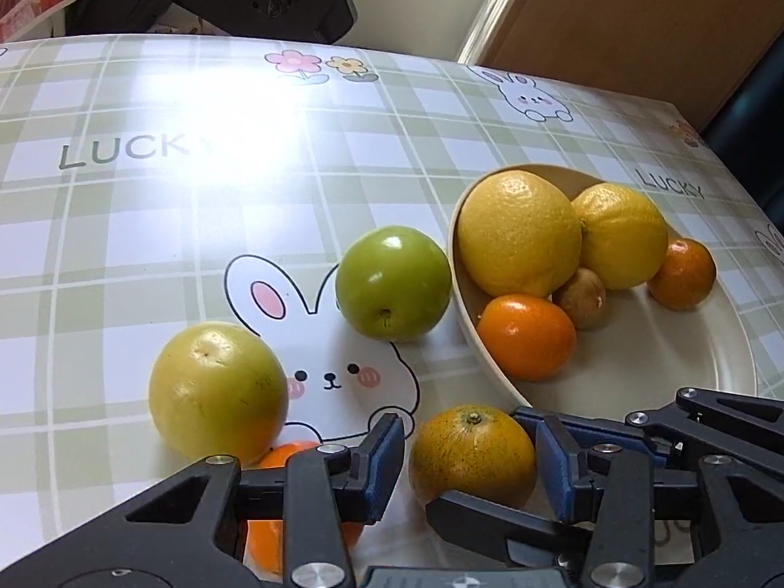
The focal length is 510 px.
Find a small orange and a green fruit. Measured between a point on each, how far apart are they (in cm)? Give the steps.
Small orange: pixel (528, 336), depth ≈ 19.6 cm
Green fruit: pixel (393, 281), depth ≈ 17.7 cm
Difference in the image plane ≈ 5.4 cm
Depth difference = 19.6 − 17.7 = 1.9 cm
Total distance = √(difference in the image plane² + depth difference²) = √(5.4² + 1.9²) = 5.7 cm
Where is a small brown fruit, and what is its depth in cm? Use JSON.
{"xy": [581, 297], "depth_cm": 22.8}
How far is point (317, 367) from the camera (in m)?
0.186
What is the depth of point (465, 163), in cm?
30.2
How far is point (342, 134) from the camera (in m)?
0.273
